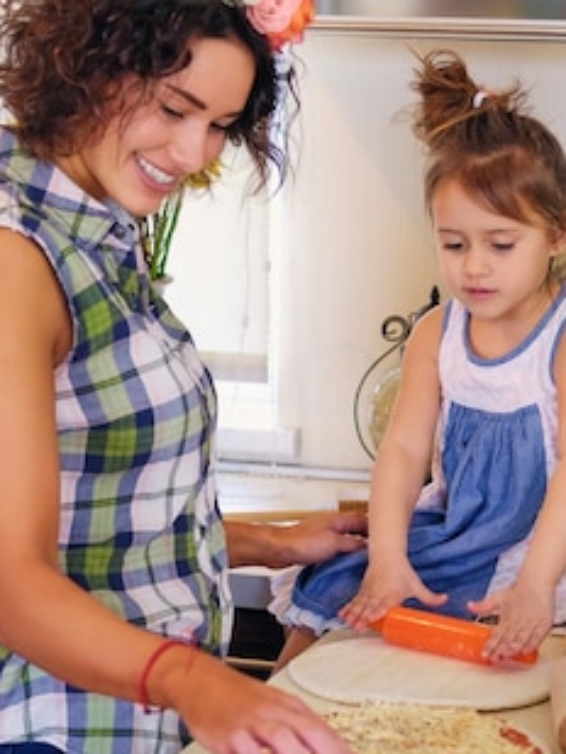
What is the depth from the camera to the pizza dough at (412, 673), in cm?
164.7
